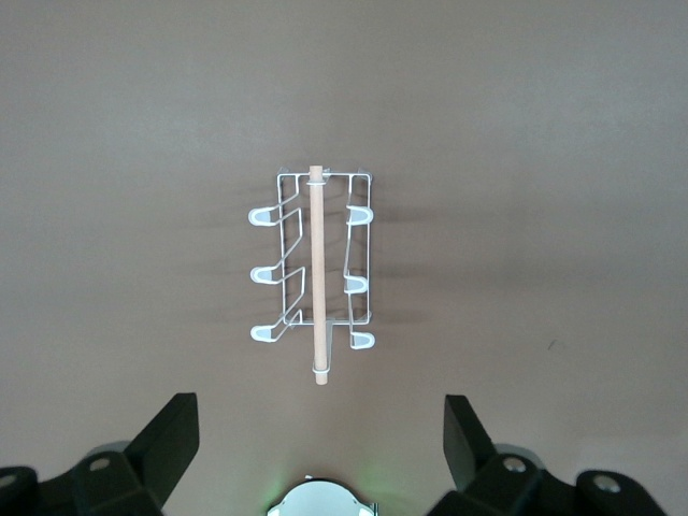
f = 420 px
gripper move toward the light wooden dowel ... Left by 2 centimeters, then up by 13 centimeters, then forward by 28 centimeters
